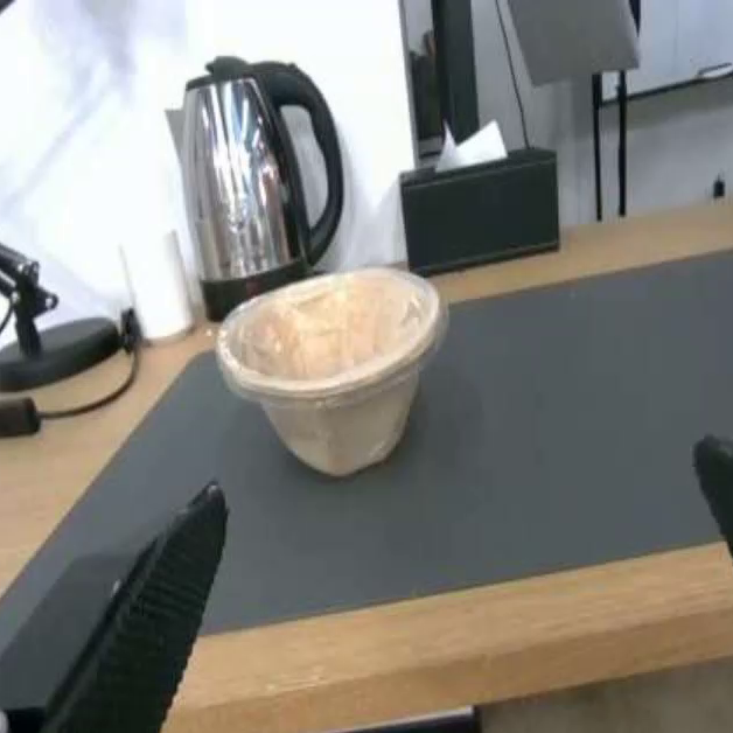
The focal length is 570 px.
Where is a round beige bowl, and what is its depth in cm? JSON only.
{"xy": [329, 351], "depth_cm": 45.1}
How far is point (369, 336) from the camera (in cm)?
43.8
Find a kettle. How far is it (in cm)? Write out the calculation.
Pixel: (256, 241)
Endpoints: (185, 193), (342, 171)
Apparent size = √((342 - 185)² + (193 - 171)²) = 159 px
Real size ≈ 19.9 cm
Distance from the camera = focal length × real size / apparent size = 570 × 19.9 / 159 = 71.3 cm
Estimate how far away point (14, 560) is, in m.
0.35
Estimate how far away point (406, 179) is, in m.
0.72
